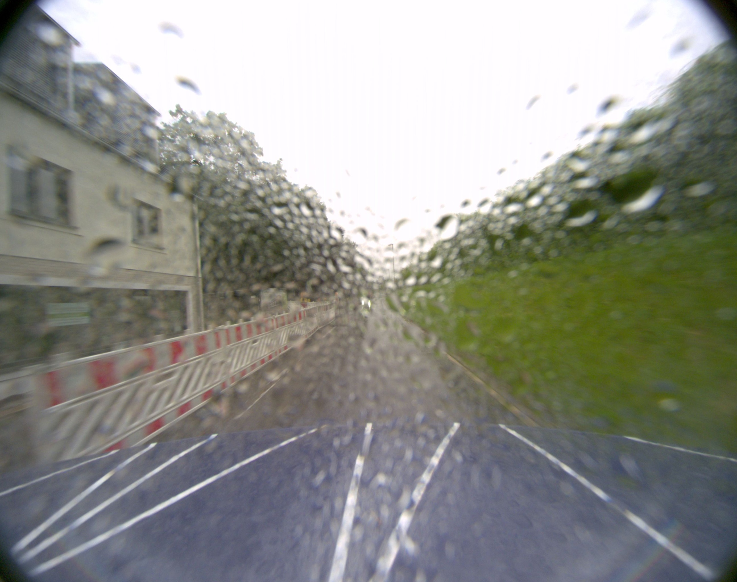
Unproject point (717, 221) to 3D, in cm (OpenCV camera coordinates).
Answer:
(633, -132, 471)

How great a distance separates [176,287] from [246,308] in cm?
1062

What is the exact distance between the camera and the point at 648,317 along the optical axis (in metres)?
3.45

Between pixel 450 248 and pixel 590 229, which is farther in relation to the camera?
pixel 450 248

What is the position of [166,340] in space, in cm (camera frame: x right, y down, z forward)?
(-672, 155, 855)

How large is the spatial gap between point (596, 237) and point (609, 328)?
445cm

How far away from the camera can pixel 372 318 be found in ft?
52.6

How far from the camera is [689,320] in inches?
116

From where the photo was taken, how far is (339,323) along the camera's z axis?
14.3m

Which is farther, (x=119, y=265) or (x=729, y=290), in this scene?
(x=119, y=265)

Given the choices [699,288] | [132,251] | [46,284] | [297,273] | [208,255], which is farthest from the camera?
[297,273]

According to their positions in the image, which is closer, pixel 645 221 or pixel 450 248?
pixel 645 221

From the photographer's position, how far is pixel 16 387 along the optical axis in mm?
4836

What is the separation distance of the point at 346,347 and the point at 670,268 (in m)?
6.95

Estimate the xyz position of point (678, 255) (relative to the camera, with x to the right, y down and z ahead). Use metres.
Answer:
(4.43, -0.56, 3.72)

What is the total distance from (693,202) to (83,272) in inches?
507

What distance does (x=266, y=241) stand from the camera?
16.7 meters

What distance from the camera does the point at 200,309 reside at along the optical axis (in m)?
10.2

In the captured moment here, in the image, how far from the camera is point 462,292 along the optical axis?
36.0 feet

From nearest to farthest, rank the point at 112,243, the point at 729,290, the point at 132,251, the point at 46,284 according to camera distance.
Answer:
the point at 729,290
the point at 46,284
the point at 112,243
the point at 132,251

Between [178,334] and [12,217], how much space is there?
5.08 m

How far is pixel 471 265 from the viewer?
15.3 metres

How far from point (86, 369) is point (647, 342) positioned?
10486mm
